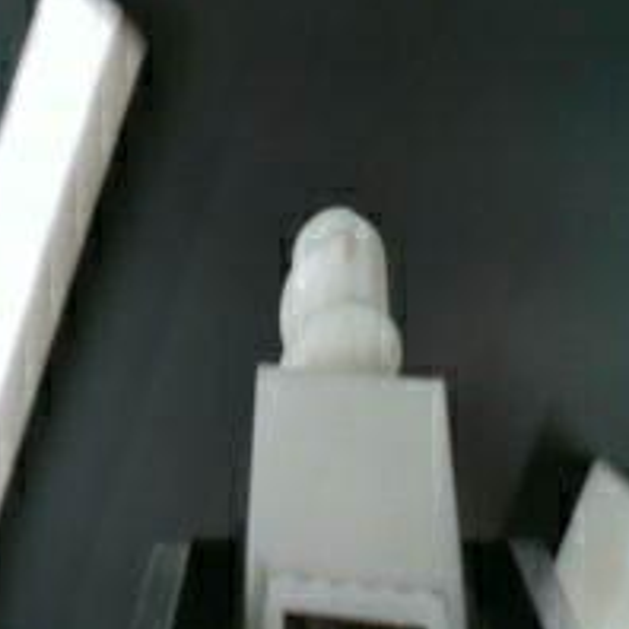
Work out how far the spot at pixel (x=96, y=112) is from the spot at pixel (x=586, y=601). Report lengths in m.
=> Approx. 0.198 metres.
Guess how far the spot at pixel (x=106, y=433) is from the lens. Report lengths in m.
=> Approx. 0.185 metres.
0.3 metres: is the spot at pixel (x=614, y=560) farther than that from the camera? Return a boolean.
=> False
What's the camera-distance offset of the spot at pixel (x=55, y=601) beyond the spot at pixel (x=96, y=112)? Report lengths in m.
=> Approx. 0.026 metres.
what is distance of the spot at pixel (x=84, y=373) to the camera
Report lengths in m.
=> Approx. 0.183 metres.
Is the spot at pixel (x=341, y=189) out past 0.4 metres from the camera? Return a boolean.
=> False
